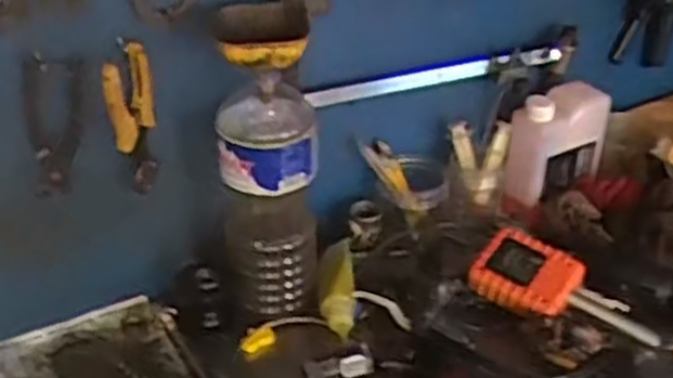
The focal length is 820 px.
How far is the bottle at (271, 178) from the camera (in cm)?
88.4
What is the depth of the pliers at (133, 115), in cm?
82.0
